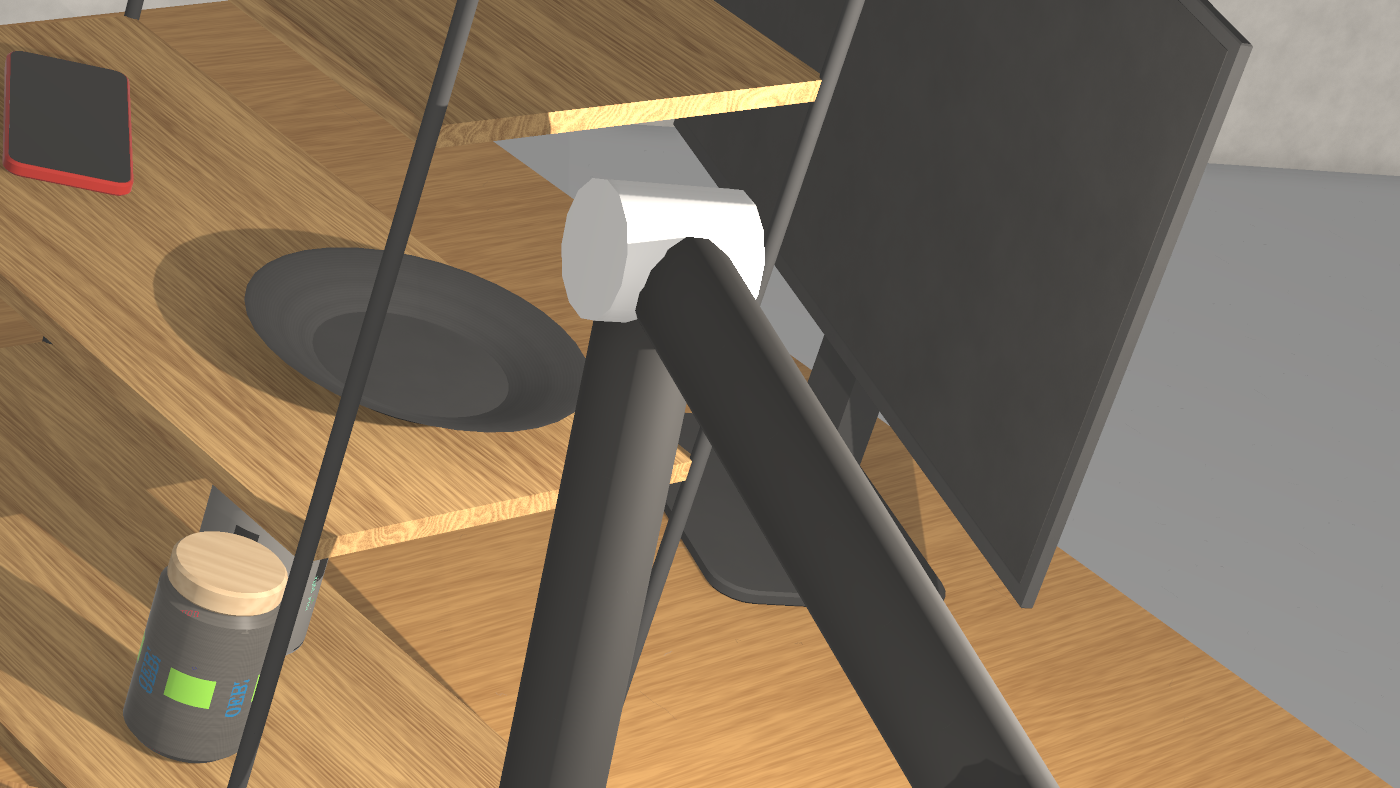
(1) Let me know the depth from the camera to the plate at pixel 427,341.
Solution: ~2.15 meters
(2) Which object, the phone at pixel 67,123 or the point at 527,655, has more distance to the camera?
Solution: The phone at pixel 67,123
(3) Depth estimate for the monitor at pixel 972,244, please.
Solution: ~2.41 meters
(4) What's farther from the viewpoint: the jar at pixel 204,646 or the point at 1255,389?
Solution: The point at 1255,389
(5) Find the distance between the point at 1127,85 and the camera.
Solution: ~2.27 meters
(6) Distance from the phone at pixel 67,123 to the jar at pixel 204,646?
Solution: ~0.32 meters
